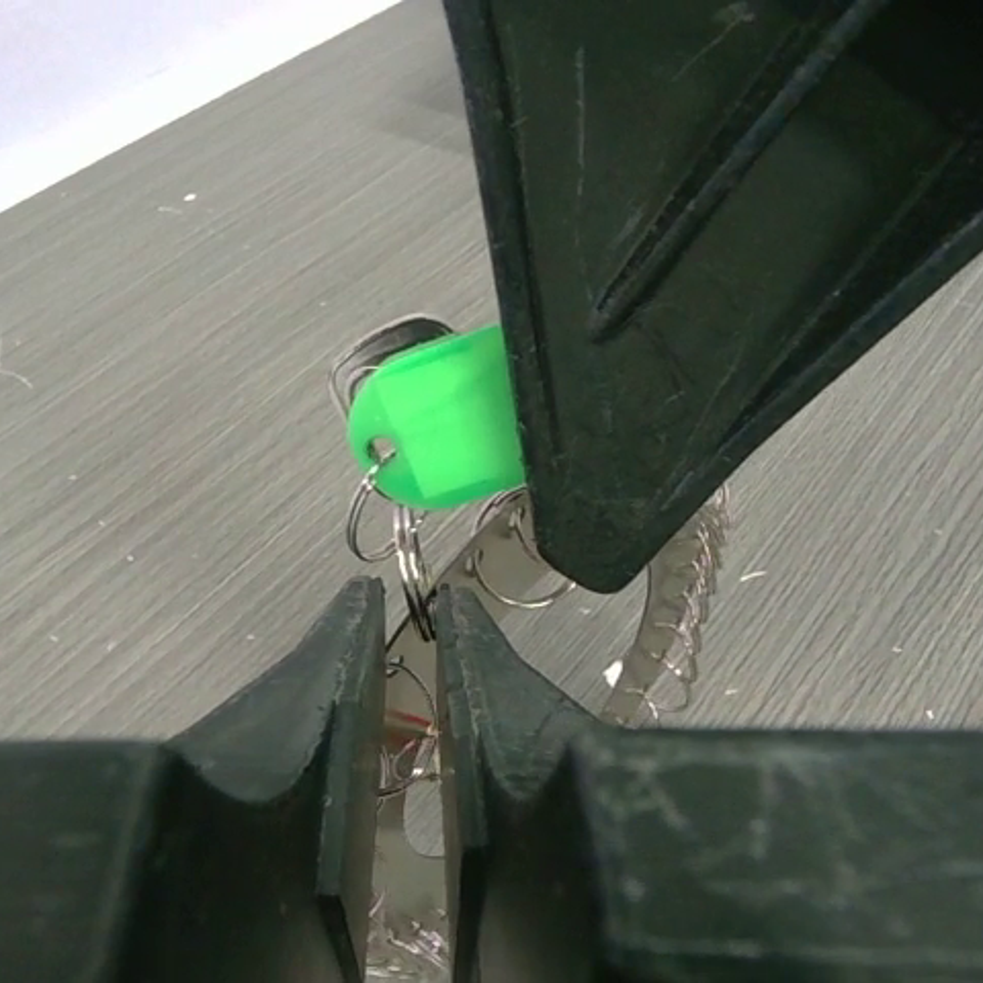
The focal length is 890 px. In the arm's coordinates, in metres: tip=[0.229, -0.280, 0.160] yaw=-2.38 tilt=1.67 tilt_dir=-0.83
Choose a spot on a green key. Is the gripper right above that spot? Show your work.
Green key: pixel (433, 404)
Where the gripper would land: (408, 603)
Offset right in the image: about 0.010 m
Offset up in the image: about -0.004 m
Image right, in the arm's axes = (cos(yaw), sin(yaw)) = (cos(-2.38), sin(-2.38)) = (-0.724, -0.690)
Image up, in the arm's axes = (-sin(yaw), cos(yaw)) = (0.690, -0.724)
Move = offset right * image right + offset up * image up = 0.010 * (-0.724, -0.690) + (-0.004) * (0.690, -0.724) = (-0.010, -0.004) m
New position = tip + move = (0.229, -0.280) + (-0.010, -0.004) = (0.219, -0.284) m
Distance to move = sqrt((-0.010)^2 + (-0.004)^2) = 0.011 m
Lined up (within 0.02 m)? 0.011 < 0.02, so yes
